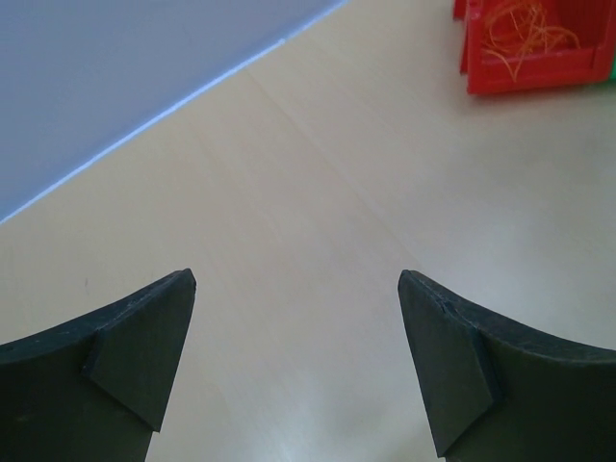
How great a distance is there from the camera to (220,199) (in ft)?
1.335

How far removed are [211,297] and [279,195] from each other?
4.85 inches

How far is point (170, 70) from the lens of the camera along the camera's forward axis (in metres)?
0.459

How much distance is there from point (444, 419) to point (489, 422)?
29 millimetres

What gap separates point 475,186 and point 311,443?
0.263 metres

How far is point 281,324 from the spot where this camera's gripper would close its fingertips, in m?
0.194

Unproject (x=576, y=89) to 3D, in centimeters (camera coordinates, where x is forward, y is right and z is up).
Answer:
(37.0, 26.3, 14.6)

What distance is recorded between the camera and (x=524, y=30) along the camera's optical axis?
40.5 centimetres

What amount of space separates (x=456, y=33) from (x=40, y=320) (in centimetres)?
56.2

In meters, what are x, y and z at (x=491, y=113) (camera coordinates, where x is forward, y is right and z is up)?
(0.379, 0.183, 0.125)

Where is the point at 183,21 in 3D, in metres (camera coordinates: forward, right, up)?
(0.427, -0.146, 0.246)

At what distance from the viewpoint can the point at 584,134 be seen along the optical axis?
34.7 centimetres

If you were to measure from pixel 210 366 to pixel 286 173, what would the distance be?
0.205 meters

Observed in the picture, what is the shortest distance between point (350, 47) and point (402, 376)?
0.386m

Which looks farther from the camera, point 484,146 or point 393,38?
point 393,38

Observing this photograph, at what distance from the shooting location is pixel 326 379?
304 mm

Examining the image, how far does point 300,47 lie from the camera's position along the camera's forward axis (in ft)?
1.594

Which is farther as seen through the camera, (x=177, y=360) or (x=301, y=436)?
(x=301, y=436)

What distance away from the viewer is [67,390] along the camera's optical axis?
74mm

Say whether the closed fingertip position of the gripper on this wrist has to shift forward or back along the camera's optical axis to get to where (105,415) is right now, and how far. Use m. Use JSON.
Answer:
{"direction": "back", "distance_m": 0.062}

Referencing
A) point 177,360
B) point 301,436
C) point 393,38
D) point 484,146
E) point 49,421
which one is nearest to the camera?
point 49,421

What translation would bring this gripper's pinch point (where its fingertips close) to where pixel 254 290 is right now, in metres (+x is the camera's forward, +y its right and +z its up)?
(0.203, -0.047, -0.034)

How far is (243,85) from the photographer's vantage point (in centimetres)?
47.8

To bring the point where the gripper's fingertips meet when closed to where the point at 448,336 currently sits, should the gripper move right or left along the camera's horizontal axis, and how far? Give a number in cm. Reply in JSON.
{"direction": "right", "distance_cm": 4.3}

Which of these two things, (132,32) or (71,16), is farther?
(132,32)

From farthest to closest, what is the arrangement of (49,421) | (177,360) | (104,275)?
1. (104,275)
2. (177,360)
3. (49,421)

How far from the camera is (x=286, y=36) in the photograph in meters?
0.502
